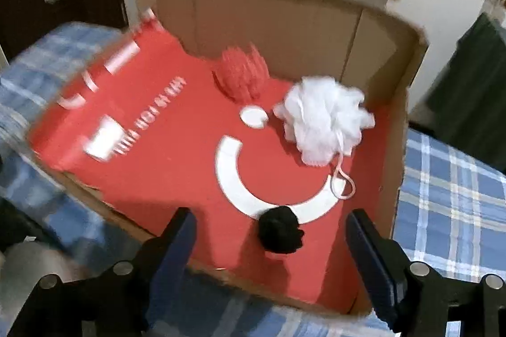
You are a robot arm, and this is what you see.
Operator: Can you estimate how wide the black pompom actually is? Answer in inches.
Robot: 1.4
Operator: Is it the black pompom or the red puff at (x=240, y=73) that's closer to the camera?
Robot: black pompom
